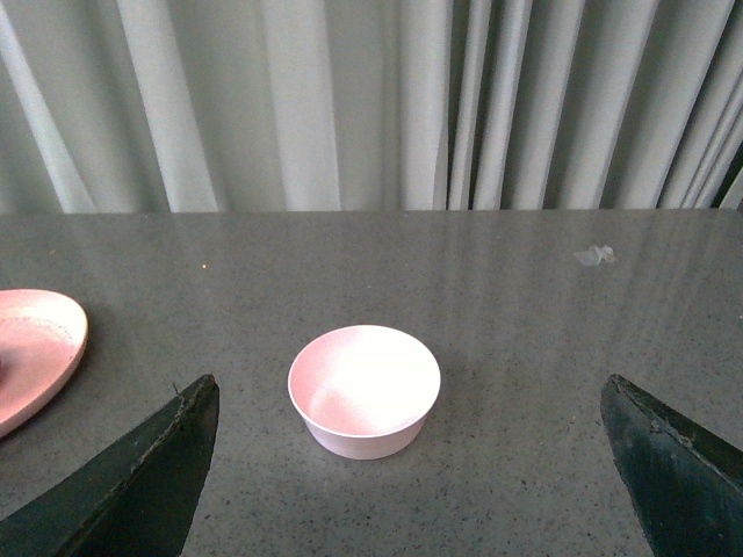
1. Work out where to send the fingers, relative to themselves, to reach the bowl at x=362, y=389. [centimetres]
1.7 left, then 21.7 down, then 23.3 forward
